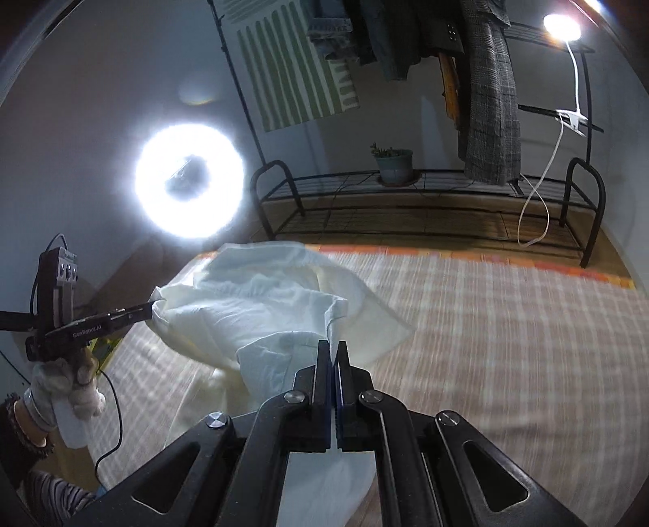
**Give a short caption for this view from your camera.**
Grippers handling a crumpled white garment

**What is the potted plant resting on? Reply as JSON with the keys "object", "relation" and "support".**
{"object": "potted plant", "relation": "on", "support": "black metal rack"}

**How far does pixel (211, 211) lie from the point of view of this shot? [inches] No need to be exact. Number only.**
22

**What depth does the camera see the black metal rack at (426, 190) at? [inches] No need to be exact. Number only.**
31

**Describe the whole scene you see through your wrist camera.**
A black gripper points toward a crumpled white garment lying on a checked cloth, while a gloved hand on the left holds another black device against the fabric. Behind it, a black metal rack holds a potted plant and hanging clothes. A glowing ring light shines on the left, and a small lamp is lit at the upper right.

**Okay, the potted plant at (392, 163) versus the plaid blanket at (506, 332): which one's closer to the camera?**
plaid blanket

